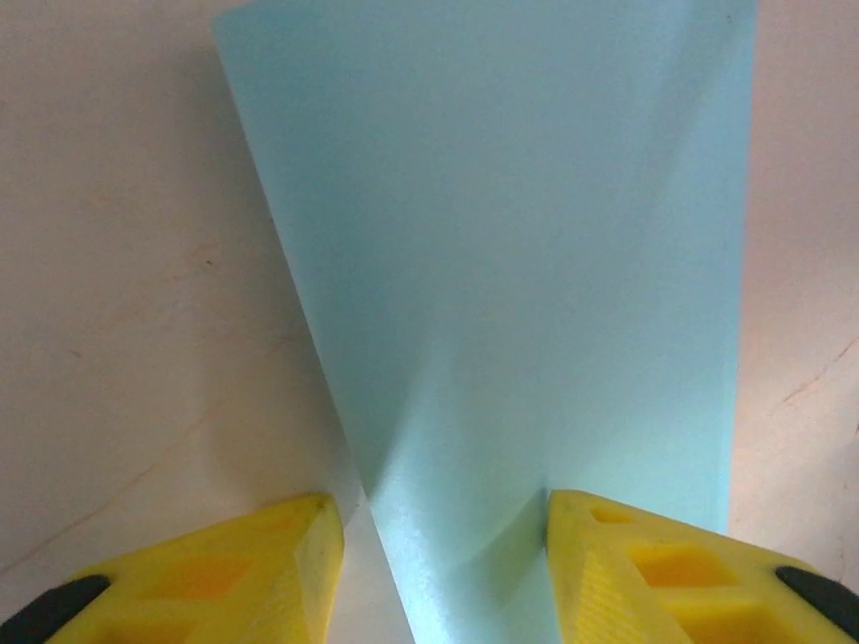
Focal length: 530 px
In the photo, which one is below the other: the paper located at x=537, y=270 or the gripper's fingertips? The gripper's fingertips
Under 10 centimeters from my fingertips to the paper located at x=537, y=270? Yes
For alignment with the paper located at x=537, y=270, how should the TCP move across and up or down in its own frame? Right 1.7 centimeters and up 4.1 centimeters
